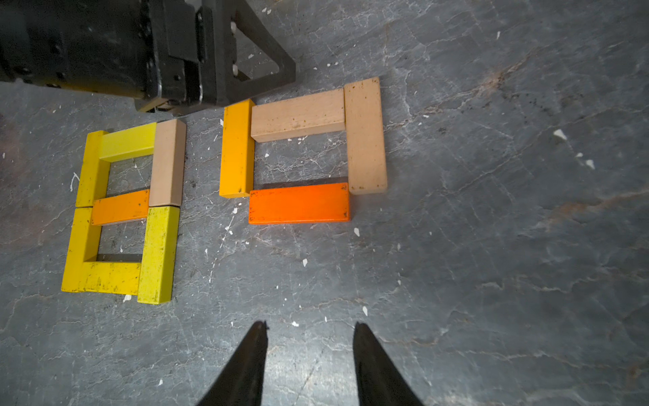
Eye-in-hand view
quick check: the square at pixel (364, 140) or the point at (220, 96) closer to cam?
The point at (220, 96) is closest.
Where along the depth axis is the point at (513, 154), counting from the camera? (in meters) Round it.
0.16 m from the camera.
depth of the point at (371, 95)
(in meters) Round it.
The camera is 0.19 m from the point at (371, 95).
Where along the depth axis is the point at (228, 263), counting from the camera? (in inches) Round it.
Approximately 9 in.
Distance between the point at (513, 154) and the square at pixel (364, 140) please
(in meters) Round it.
The distance is about 0.11 m.
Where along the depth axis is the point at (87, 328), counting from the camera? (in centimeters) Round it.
Its depth is about 26 cm.
